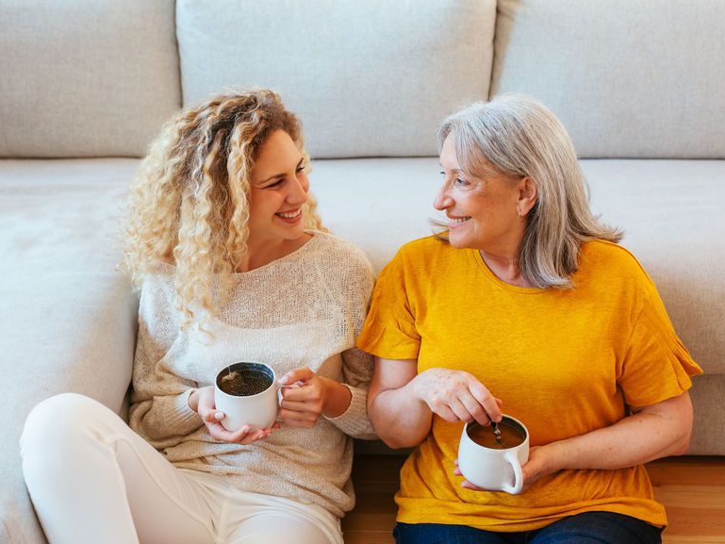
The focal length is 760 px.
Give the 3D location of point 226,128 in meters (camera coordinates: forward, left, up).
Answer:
(1.38, 0.24, 0.26)

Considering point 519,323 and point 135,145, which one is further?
point 135,145

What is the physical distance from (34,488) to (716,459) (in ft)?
5.12

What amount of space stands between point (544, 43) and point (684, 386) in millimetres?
1270

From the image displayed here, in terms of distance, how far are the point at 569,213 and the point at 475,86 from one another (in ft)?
3.50

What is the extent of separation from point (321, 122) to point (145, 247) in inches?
37.0

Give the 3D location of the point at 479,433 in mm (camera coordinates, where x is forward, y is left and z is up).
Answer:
(1156, -177, -244)

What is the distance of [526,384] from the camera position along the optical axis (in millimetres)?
1302

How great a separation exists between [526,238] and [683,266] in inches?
20.0

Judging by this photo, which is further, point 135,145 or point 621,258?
point 135,145

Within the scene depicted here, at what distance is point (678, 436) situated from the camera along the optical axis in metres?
1.31

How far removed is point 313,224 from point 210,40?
94 cm

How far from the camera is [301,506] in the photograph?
1.40 metres

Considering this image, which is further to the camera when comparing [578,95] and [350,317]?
[578,95]

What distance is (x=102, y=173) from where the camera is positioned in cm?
220

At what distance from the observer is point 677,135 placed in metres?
2.23

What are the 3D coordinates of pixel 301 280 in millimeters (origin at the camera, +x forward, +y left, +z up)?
(1466, 118, -16)

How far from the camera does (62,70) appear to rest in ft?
7.37

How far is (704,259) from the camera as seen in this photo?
1635 millimetres

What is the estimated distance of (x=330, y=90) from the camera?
223 cm

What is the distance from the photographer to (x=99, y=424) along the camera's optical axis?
3.82ft
